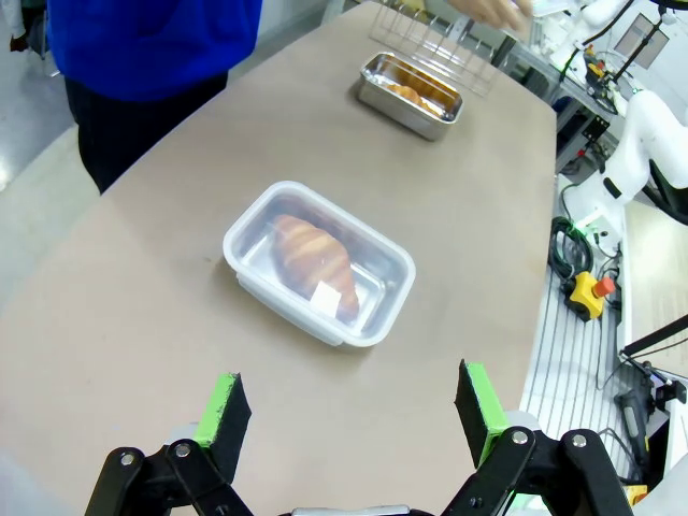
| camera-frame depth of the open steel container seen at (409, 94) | 25.5 inches |
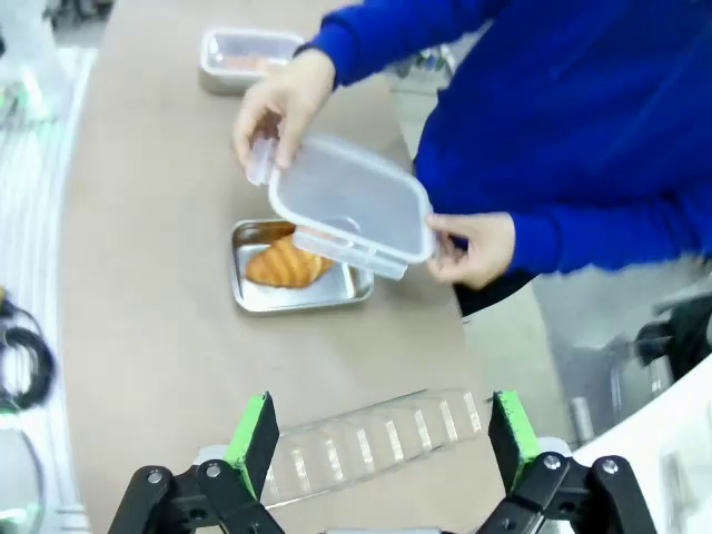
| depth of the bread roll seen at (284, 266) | 20.9 inches |
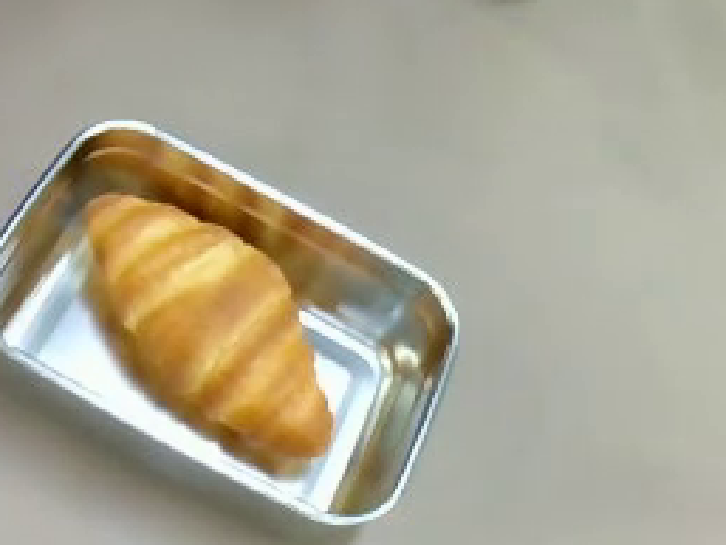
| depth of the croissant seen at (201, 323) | 16.2 inches |
